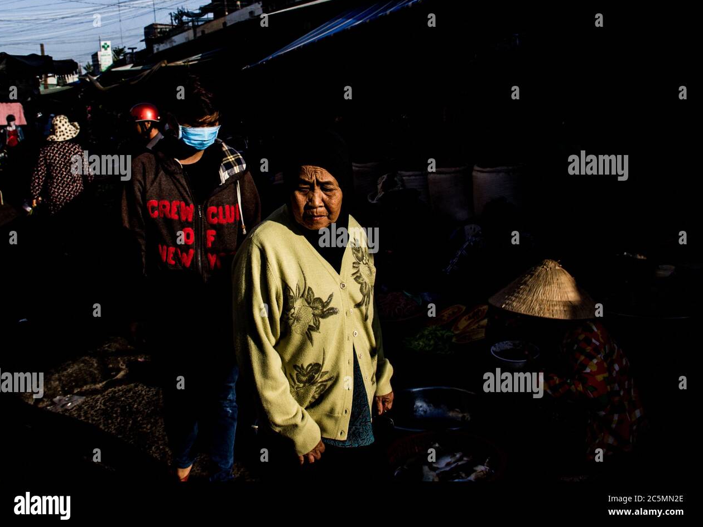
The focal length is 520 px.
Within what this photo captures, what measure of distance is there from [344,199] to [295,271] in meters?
0.40

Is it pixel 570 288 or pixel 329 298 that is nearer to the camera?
pixel 329 298

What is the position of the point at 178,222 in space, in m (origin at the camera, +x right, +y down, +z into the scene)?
(-1.01, -0.24, 3.01)

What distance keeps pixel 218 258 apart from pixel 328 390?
129cm

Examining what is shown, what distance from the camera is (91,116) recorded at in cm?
1938

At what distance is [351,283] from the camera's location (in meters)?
2.26

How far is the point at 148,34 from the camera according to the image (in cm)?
5704

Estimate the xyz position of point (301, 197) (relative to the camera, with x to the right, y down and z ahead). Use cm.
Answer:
(-21, -27, 212)

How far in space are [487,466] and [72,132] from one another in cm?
682

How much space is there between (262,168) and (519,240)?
566 centimetres

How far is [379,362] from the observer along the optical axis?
2.61m

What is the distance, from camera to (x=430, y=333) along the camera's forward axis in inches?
201

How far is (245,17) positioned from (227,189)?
31.5 m

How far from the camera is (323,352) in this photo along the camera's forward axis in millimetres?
2134

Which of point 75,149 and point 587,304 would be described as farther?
point 75,149

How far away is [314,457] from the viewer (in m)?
2.12

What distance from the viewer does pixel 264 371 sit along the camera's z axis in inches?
79.8

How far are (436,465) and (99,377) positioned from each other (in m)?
3.72

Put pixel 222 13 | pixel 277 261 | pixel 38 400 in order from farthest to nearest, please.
pixel 222 13, pixel 38 400, pixel 277 261

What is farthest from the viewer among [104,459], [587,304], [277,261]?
[104,459]

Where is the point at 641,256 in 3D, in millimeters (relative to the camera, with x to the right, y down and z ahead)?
(2647, -61, 4726)

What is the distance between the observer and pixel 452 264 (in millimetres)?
6042

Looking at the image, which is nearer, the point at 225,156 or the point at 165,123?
the point at 225,156
